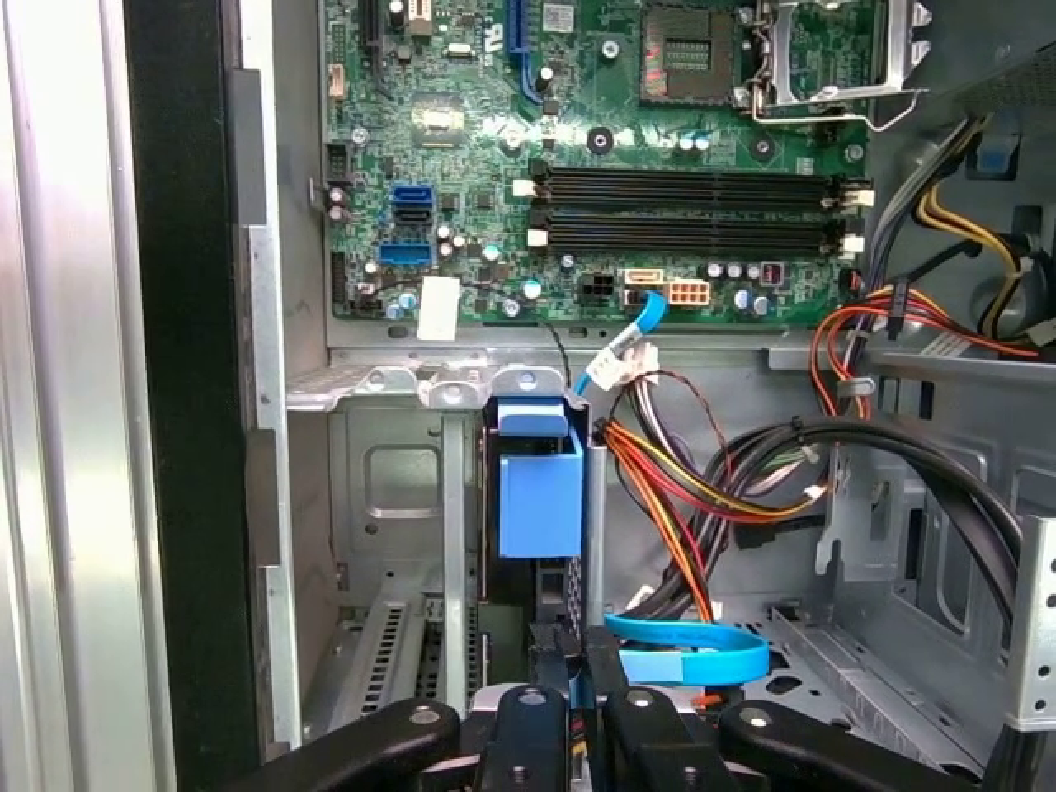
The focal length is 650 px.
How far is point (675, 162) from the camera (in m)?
0.292
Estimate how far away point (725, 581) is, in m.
0.337
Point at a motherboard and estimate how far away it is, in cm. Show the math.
Position in the image: (660, 183)
Endpoints: (325, 162), (863, 162)
Apparent size = 863 - 325 = 538 px
Actual size ≈ 24.1 cm
Distance = focal length × actual size / apparent size = 650 × 24.1 / 538 = 29.1 cm
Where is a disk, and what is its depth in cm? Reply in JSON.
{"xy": [543, 497], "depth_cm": 16.2}
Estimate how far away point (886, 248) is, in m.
0.296
